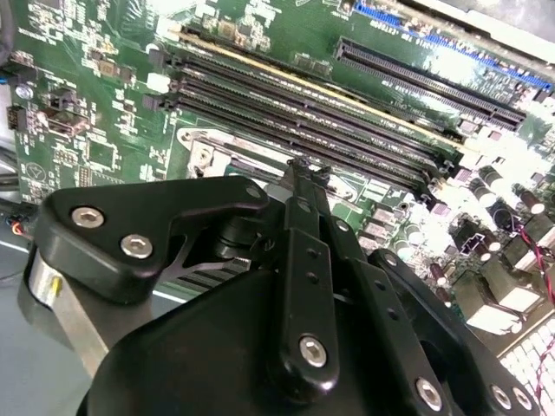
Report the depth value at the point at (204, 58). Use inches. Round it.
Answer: 6 inches
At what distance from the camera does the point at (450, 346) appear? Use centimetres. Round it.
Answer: 9 centimetres
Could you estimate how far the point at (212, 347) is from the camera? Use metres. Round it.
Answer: 0.06 metres
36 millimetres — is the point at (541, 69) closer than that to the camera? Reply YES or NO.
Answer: NO
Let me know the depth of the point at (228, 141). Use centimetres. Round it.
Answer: 18 centimetres
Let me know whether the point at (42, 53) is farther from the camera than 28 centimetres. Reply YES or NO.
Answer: NO
